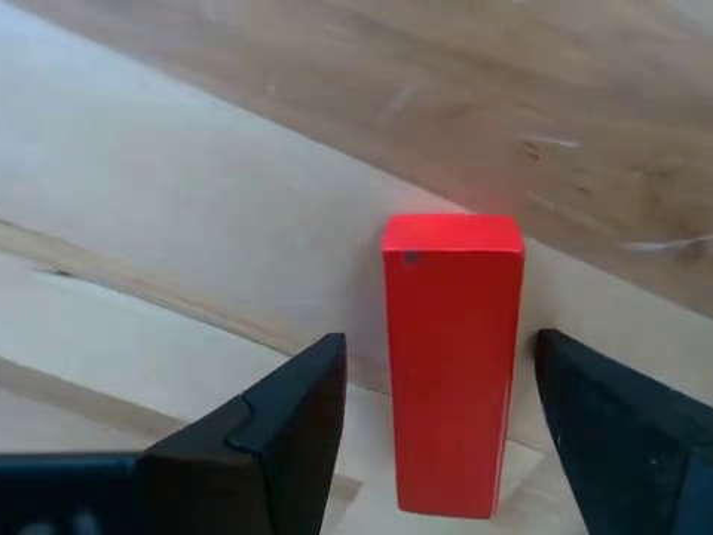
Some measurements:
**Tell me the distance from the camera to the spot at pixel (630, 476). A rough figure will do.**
3 inches.

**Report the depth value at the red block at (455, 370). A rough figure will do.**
4 inches, roughly.

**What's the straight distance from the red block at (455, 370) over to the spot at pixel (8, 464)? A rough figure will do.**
The distance is about 3 inches.

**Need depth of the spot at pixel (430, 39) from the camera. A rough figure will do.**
Looks like 3 inches.

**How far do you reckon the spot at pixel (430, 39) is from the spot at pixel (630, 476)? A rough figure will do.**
Around 3 inches.

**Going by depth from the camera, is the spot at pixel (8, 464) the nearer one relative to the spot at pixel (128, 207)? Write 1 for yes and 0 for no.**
1

